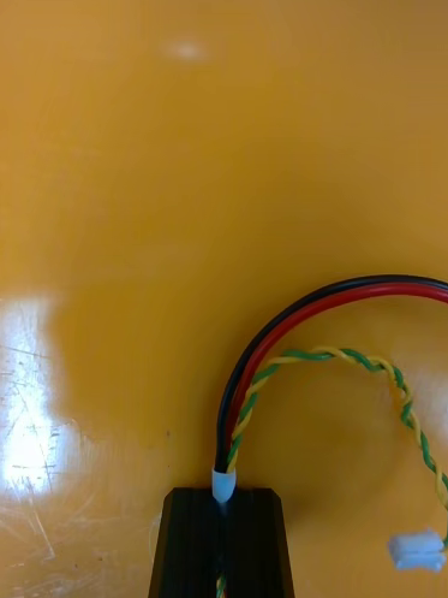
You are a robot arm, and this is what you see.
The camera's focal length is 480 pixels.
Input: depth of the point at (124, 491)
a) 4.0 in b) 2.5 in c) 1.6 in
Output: a)
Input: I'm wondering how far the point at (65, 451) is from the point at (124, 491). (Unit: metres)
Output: 0.015 m
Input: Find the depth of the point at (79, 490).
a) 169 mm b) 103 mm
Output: b)
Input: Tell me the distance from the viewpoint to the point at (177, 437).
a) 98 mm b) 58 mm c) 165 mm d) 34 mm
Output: a)
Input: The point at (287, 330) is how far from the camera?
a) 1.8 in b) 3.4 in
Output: b)
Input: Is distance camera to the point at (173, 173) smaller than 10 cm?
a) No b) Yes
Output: b)
